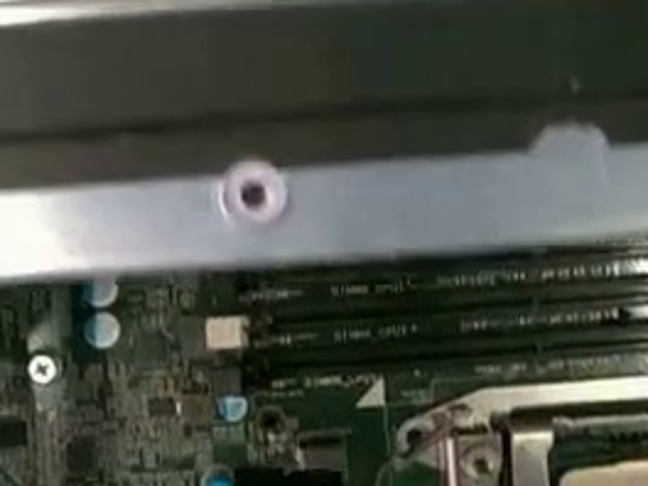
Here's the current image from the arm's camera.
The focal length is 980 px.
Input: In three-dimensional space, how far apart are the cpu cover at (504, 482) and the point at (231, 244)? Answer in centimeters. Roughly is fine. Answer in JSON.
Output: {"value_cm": 17}
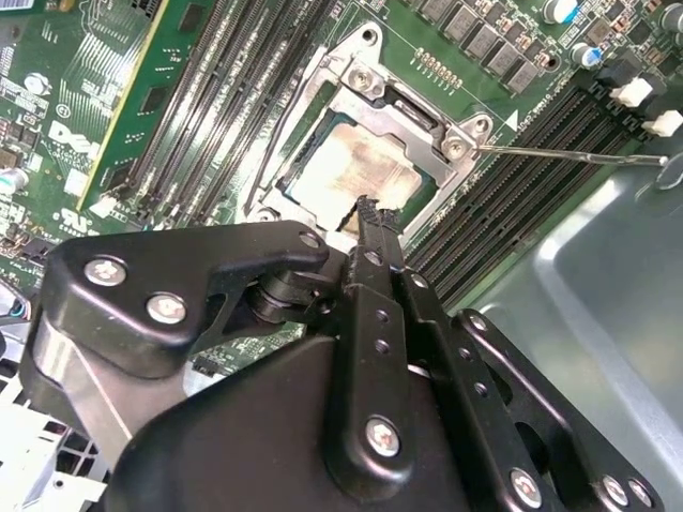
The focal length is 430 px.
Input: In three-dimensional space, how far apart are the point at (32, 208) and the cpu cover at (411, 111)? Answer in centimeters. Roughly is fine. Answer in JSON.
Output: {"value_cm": 17}
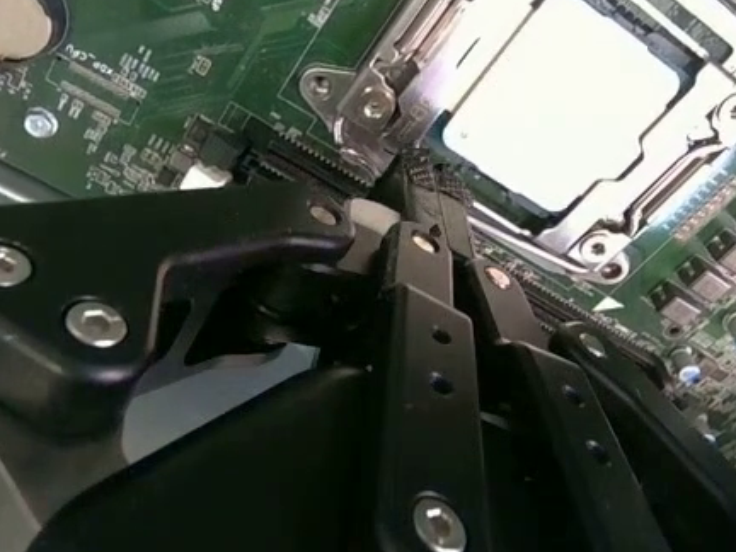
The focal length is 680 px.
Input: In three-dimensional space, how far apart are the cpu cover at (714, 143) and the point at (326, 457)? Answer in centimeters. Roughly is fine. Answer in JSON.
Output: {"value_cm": 13}
